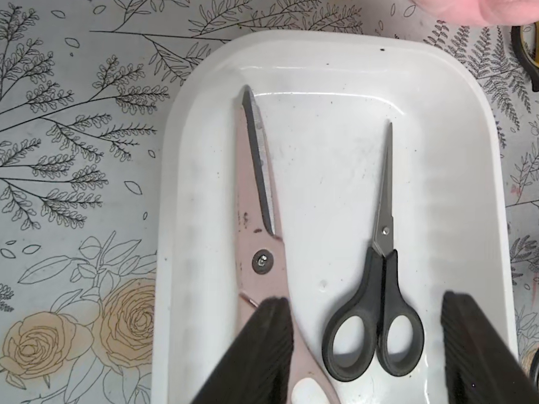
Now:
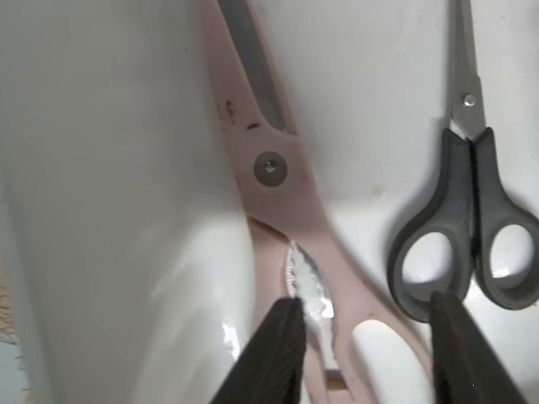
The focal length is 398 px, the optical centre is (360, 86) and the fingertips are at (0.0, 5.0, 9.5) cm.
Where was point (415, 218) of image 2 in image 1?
[344, 305]
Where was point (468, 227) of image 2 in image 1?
[376, 315]
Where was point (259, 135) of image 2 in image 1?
[260, 237]
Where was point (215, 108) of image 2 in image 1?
[235, 215]
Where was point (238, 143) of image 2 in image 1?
[246, 241]
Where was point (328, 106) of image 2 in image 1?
[302, 223]
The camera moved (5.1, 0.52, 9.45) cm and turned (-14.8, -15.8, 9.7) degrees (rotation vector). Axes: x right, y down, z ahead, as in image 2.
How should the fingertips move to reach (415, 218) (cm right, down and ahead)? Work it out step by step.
In image 1: (344, 305)
Lens distortion: small
Without the rotation = (344, 305) rotated by (14.8, 15.8, -9.7) degrees = (479, 181)
Parallax in x = 479 − 415 = 64 px
Pixels from centre = 479 − 360 = 119 px
Depth = (focal length × move right − pixels from centre × move ahead) / parallax = (398 × 5.1 − 119 × 9.45) / 64 = (2029.8 − 1124.55) / 64 = 905.25 / 64 = 14.1 cm
Right of the camera ≈ 1.9 cm
Down from the camera ≈ 4.4 cm
From the fingertips = (right, down, depth) − fingertips = (1.9, 4.4, 14.1) − (0.0, 5.0, 9.5) = (1.9, -0.6, 4.6) cm
Between the fingers? no
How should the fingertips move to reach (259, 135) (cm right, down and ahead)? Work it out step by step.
In image 1: (260, 237)
Lens distortion: small
Without the rotation = (260, 237) rotated by (14.8, 15.8, -9.7) degrees = (391, 130)
Parallax in x = 391 − 259 = 132 px
Pixels from centre = 391 − 360 = 31 px
Depth = (focal length × move right − pixels from centre × move ahead) / parallax = (398 × 5.1 − 31 × 9.45) / 132 = (2029.8 − 292.95) / 132 = 1736.85 / 132 = 13.2 cm
Right of the camera = (x − centre x) × depth / focal length = (259 − 360) × 13.2 / 398 = -3.3 cm
Down from the camera = (y − centre y) × depth / focal length = (135 − 86) × 13.2 / 398 = 1.6 cm
From the fingertips = (right, down, depth) − fingertips = (-3.3, 1.6, 13.2) − (0.0, 5.0, 9.5) = (-3.3, -3.4, 3.7) cm
Between the fingers? no
